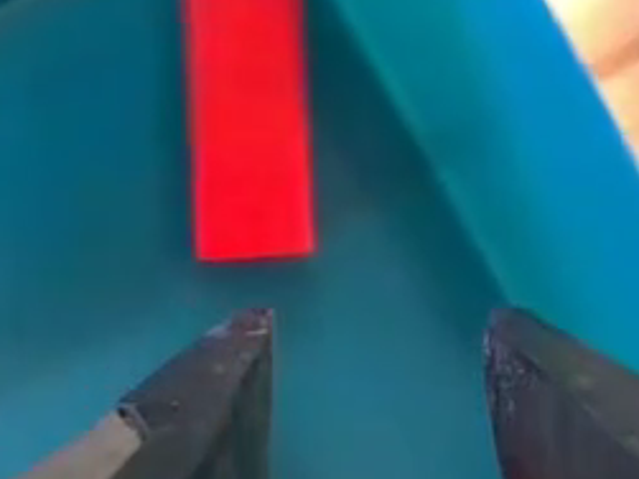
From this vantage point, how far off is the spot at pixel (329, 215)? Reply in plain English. By my estimate, the spot at pixel (329, 215) is 7.7 inches from the camera.
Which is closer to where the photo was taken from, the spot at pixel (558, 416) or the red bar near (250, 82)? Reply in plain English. Between the spot at pixel (558, 416) and the red bar near (250, 82), the lens is nearest to the spot at pixel (558, 416).
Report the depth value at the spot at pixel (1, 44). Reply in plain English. Seen from the camera, the spot at pixel (1, 44) lies at a depth of 7.2 inches.
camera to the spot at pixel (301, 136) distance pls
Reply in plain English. In this image, the depth of the spot at pixel (301, 136) is roughly 7.0 inches.
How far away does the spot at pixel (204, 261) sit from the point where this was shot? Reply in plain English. The camera is separated from the spot at pixel (204, 261) by 7.5 inches.
